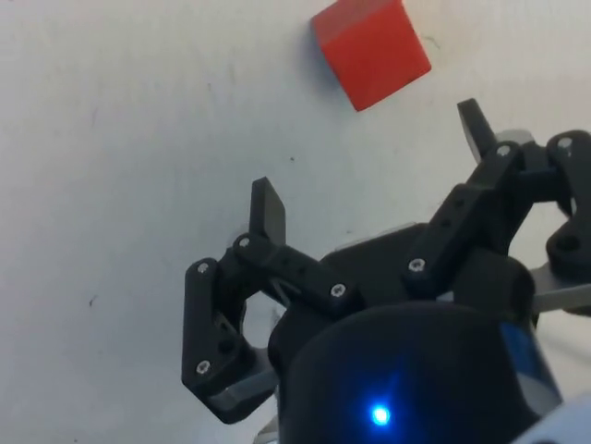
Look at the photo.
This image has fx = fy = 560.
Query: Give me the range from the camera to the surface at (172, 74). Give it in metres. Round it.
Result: Approximately 0.37 metres.
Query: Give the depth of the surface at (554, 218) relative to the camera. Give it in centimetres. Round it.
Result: 47 centimetres, roughly.
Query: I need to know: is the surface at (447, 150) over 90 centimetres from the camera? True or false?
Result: False
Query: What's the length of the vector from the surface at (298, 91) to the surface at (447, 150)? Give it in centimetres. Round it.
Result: The distance is about 12 centimetres.
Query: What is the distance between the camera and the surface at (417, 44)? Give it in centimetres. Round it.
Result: Maybe 32 centimetres.
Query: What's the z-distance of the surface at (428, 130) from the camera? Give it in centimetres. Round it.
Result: It's 41 centimetres away.
